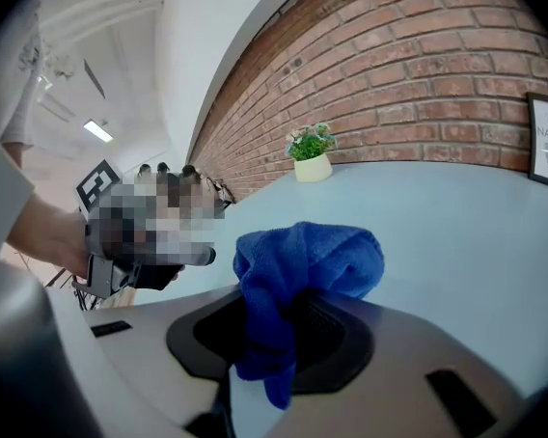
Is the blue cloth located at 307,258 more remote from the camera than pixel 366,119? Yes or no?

no

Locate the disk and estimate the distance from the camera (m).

I don't see any disk in this image.

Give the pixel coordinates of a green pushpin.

I can't answer that: there isn't a green pushpin in the photo.

